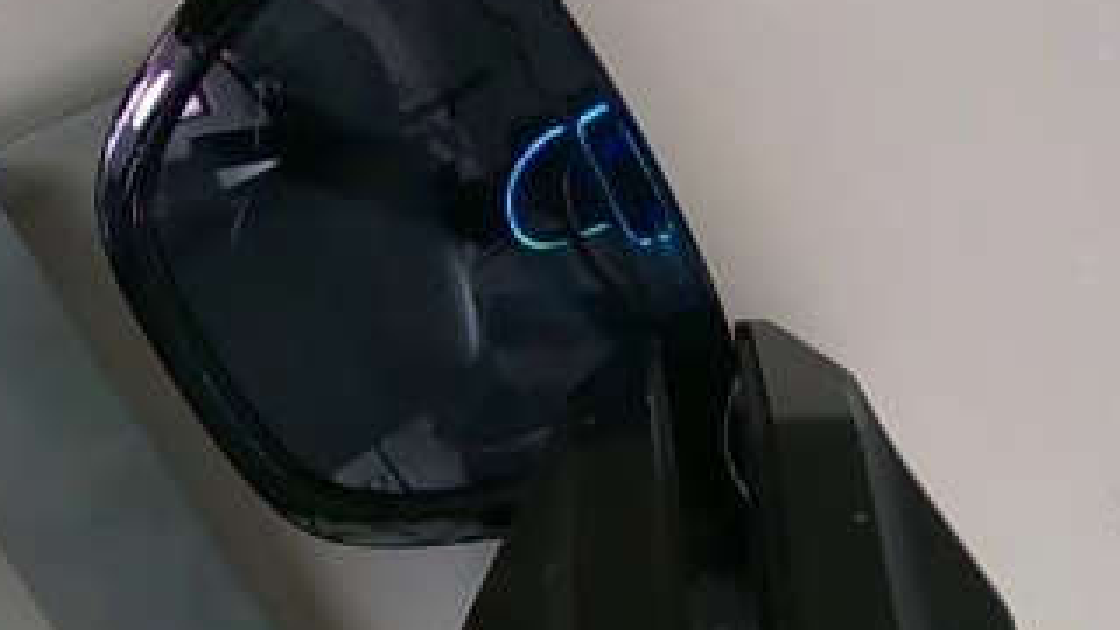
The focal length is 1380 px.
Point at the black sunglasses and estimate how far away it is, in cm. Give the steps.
Location: (390, 250)
Endpoints: (166, 365), (589, 47)
Span in pixels = √((589 − 166)² + (365 − 47)²) = 529 px
True span ≈ 5.2 cm
Distance from the camera = focal length × true span / span in pixels = 1380 × 5.2 / 529 = 13.6 cm
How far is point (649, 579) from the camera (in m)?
0.10
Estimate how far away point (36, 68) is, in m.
0.21
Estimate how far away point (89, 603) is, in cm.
17.0
